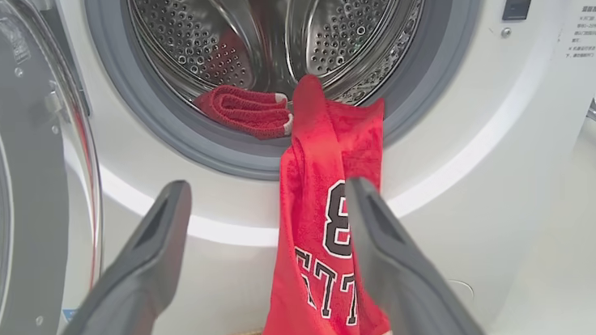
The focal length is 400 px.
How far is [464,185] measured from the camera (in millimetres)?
379

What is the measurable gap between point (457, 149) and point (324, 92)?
13.6cm

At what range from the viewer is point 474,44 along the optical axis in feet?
1.106

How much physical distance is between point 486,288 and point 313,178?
11.14 inches

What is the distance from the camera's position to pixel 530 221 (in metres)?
0.415

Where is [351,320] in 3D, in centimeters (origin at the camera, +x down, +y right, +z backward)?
(14.0, 4.9, -37.7)

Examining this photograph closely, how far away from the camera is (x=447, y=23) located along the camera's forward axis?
1.072ft

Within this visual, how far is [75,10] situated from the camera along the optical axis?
0.816 ft

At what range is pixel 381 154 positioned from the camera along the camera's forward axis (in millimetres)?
348

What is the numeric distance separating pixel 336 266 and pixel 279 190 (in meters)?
0.085

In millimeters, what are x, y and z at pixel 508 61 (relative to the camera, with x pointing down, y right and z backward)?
(-91, 177, -345)

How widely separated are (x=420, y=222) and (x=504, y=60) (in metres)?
0.164

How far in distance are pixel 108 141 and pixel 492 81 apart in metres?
0.332

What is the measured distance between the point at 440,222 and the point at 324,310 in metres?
0.141

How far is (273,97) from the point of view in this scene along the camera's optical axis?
0.396 metres

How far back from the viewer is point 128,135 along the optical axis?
0.315m

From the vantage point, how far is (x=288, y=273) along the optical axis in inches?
13.48

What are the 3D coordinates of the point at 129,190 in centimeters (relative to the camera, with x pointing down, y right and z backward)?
(2.0, -14.8, -33.8)
